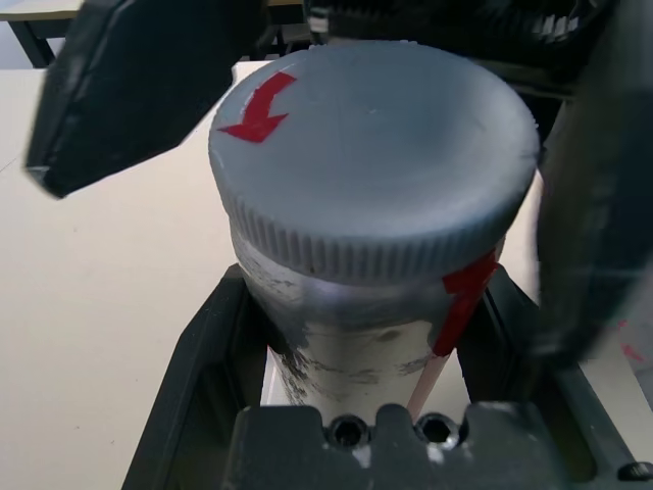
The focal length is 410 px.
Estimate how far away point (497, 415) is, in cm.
6.2
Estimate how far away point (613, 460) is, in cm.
6.2
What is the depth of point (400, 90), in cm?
7.8
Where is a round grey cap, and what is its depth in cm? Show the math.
Pixel: (372, 160)
Opposite edges: (212, 166), (537, 155)
Apparent size = √((537 - 212)² + (166 - 155)²) = 325 px
Real size ≈ 5.6 cm
Distance = focal length × real size / apparent size = 410 × 5.6 / 325 = 7.1 cm
